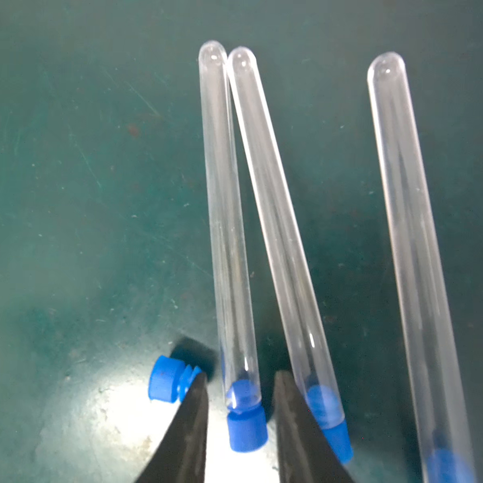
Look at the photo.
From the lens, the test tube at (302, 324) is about 11 centimetres away.
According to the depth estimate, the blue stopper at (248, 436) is 10 centimetres from the camera.
